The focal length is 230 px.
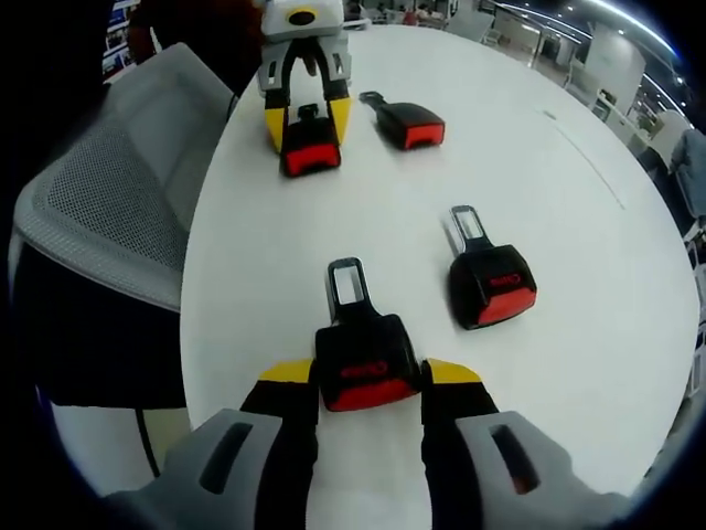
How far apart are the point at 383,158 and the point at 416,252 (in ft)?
0.338

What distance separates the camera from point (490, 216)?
0.166 meters

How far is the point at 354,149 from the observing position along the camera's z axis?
0.690 ft

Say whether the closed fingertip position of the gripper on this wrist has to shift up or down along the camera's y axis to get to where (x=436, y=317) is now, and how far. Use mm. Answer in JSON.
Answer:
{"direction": "up", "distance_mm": 27}

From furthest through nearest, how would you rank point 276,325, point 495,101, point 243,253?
point 495,101, point 243,253, point 276,325

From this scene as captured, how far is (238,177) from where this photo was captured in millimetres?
202

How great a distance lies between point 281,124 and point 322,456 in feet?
0.869

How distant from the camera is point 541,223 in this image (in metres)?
0.163

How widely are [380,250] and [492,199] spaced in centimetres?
11.5

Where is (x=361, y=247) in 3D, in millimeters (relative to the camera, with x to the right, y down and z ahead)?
(0, -8, 156)

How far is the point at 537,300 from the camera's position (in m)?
0.130

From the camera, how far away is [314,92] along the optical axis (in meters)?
0.299

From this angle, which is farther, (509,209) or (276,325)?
(509,209)

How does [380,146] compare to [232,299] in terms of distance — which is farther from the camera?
[380,146]

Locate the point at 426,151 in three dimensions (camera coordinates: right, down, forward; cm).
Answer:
(6.5, -10.7, 20.7)

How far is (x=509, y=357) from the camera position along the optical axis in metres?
0.115

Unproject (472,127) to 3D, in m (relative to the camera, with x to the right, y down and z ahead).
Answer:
(0.143, -0.169, 0.237)

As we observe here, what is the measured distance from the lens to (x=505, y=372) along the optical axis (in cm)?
11.0

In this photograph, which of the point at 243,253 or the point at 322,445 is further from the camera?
the point at 243,253

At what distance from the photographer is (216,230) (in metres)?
0.170

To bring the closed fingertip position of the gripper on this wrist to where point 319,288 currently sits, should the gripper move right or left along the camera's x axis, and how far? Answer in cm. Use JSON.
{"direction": "left", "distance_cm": 3.0}

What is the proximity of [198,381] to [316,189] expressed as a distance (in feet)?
0.569

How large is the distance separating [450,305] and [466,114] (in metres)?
0.278

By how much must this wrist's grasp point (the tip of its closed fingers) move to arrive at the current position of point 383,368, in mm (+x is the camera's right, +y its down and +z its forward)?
(6, -12, -28)

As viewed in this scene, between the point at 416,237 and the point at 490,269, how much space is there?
0.191 feet

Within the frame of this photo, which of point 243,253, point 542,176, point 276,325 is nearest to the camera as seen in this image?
point 276,325

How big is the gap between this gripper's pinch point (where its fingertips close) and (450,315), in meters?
0.058
